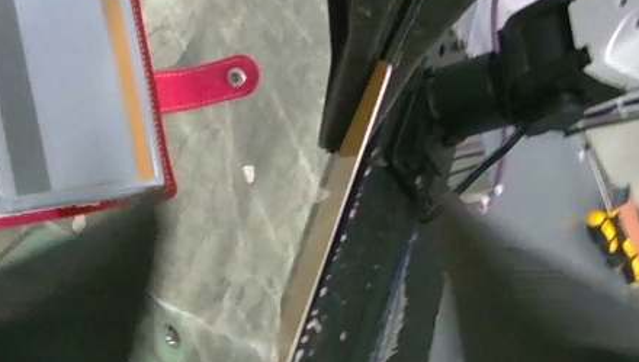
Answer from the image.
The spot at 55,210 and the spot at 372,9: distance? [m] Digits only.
0.167
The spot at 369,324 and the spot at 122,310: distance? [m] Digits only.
0.305
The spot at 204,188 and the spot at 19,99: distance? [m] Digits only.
0.107
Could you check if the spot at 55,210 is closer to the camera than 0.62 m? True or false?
true
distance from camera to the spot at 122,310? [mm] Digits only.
116
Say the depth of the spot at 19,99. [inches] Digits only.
9.3
